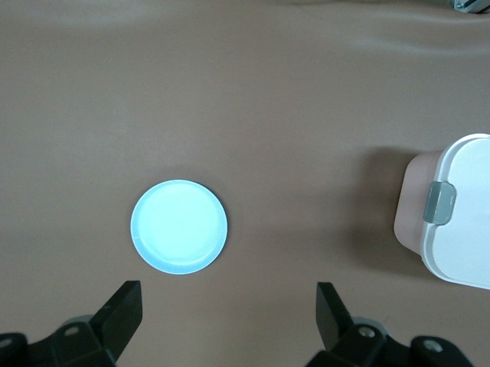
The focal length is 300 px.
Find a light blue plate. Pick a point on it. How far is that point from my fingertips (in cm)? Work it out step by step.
Where the fingertips would meet: pixel (228, 298), depth ≈ 16.4 cm
Light blue plate: pixel (178, 228), depth ≈ 58.8 cm
Ahead = object depth - fingertip depth = 58.8 - 16.4 = 42.4 cm
Right of the fingertips ≈ -12.7 cm
Down from the fingertips ≈ 2.0 cm
Total distance = sqrt(ahead^2 + right^2 + down^2) = sqrt(42.4^2 + (-12.7)^2 + 2.0^2) = 44.3 cm
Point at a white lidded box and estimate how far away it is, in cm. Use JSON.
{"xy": [459, 222], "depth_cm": 45.2}
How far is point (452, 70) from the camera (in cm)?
59.3
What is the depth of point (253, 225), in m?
0.598
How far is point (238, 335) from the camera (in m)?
0.610
